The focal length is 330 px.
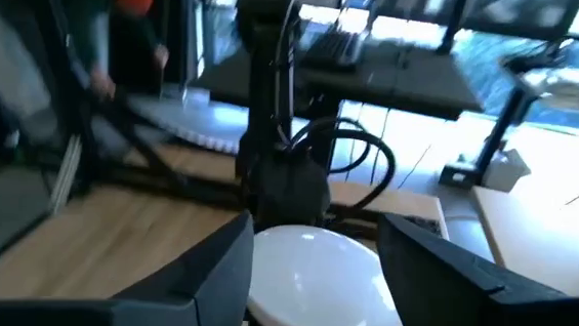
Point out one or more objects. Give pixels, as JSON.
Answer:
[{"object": "globe", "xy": [318, 277]}]

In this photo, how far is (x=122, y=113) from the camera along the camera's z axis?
637 millimetres

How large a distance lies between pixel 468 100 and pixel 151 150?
73.0 cm

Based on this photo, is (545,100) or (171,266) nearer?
(171,266)

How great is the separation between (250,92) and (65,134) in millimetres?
483

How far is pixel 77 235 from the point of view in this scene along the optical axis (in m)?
0.586

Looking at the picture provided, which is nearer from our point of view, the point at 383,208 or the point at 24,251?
the point at 24,251

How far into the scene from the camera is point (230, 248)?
0.077 m

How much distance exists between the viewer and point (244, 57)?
1.162 m

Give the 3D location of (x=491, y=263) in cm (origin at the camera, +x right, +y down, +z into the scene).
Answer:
(4.1, 2.1, 6.8)

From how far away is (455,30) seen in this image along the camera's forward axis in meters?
1.101

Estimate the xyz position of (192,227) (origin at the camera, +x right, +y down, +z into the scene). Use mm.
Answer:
(-187, 124, 632)

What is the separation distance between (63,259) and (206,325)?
61.2 cm

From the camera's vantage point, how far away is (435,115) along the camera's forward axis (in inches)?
32.48

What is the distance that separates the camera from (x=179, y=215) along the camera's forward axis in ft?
2.155

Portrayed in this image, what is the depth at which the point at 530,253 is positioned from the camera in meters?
0.674

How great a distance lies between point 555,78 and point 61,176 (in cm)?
219.8

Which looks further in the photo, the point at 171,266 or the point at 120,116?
the point at 120,116
